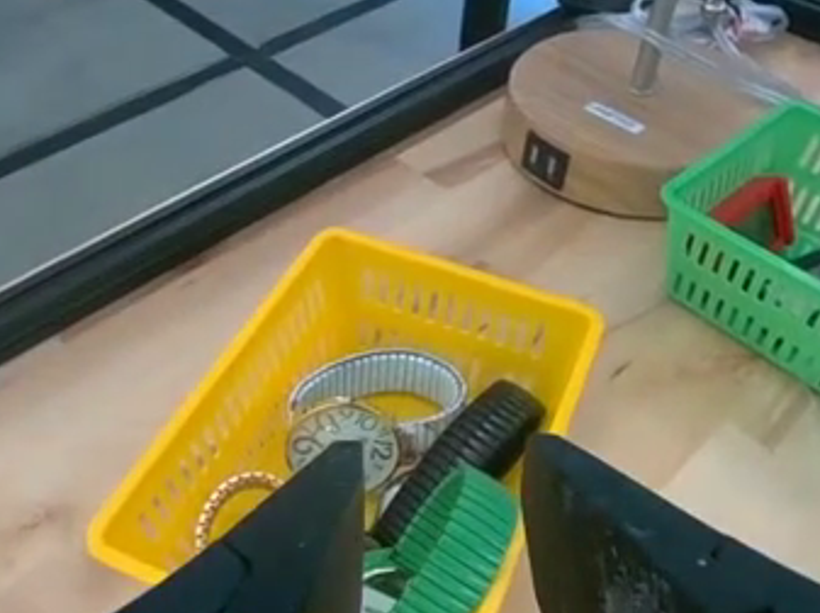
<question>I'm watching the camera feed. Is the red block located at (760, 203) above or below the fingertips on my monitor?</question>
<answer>The red block located at (760, 203) appears above the fingertips in the photo.</answer>
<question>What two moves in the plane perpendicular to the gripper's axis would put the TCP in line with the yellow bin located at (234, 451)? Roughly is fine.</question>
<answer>The alignment correction needed for the yellow bin located at (234, 451) in the gripper's frame is 6 centimeters to the left and 8 centimeters down.</answer>
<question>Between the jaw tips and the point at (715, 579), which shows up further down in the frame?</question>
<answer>In the frame, the point at (715, 579) appears further down.</answer>
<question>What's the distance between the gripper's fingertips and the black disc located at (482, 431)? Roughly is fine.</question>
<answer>Distance from the claw tips to the black disc located at (482, 431) is estimated at 16 centimeters.</answer>
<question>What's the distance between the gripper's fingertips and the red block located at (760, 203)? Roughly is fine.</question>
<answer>Distance from the claw tips to the red block located at (760, 203) is estimated at 31 centimeters.</answer>
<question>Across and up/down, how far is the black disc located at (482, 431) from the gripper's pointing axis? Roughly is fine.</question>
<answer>To center the black disc located at (482, 431) on the tool axis, the gripper moves 2 centimeters to the right and 7 centimeters down.</answer>
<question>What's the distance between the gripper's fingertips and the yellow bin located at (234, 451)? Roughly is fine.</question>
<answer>Distance from the claw tips to the yellow bin located at (234, 451) is estimated at 18 centimeters.</answer>
